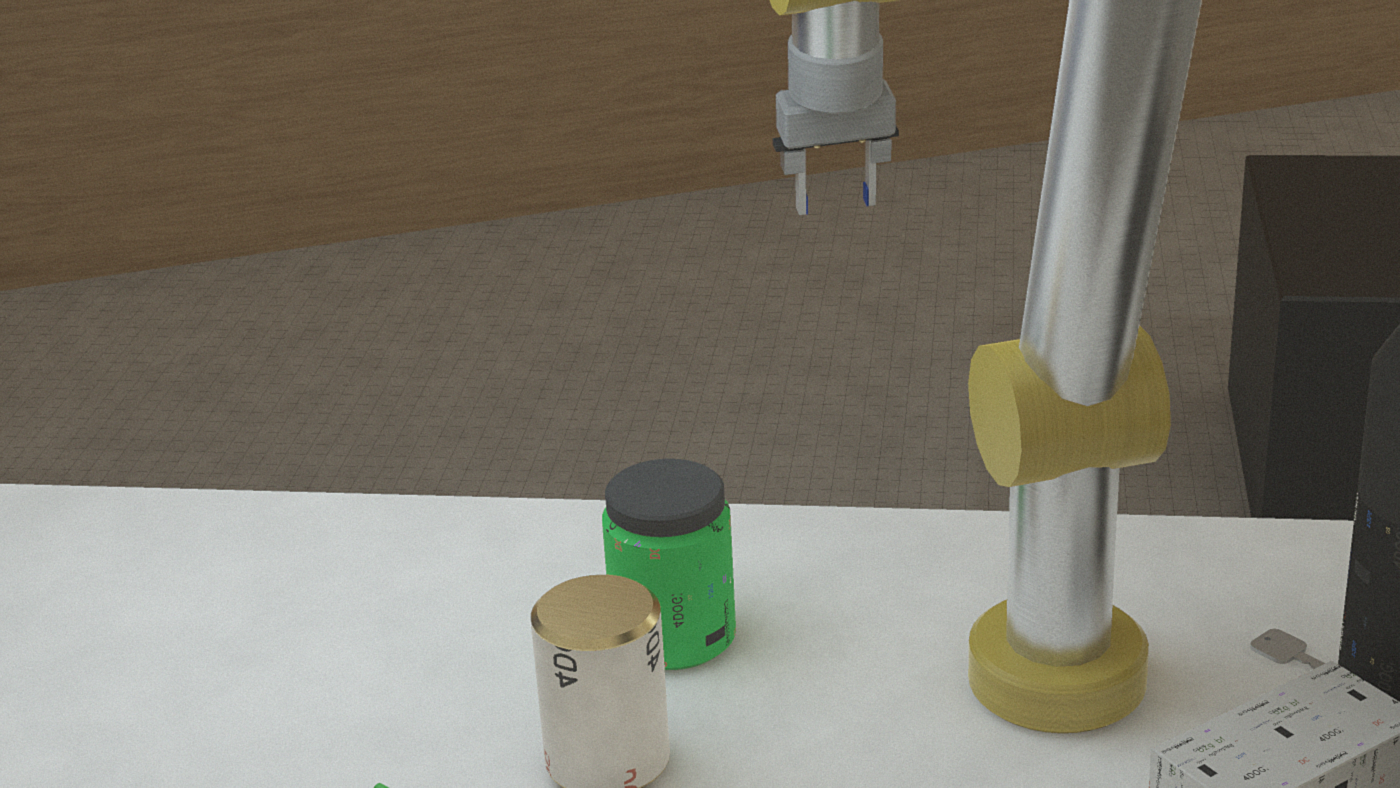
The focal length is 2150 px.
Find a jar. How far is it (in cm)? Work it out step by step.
Location: (675, 552)
Edges: (663, 459), (673, 669)
Apparent size = √((673 - 663)² + (669 - 459)²) = 210 px
Actual size ≈ 13.1 cm
Distance from the camera = focal length × actual size / apparent size = 2150 × 13.1 / 210 = 134.1 cm
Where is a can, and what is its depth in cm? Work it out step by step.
Location: (601, 682)
Edges: (537, 686), (664, 678)
Apparent size = √((664 - 537)² + (686 - 678)²) = 127 px
Actual size ≈ 7.2 cm
Distance from the camera = focal length × actual size / apparent size = 2150 × 7.2 / 127 = 121.9 cm
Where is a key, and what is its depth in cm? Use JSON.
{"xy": [1283, 648], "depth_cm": 133.3}
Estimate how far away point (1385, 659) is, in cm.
120.9
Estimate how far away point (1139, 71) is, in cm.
104.1
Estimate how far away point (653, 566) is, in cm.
130.6
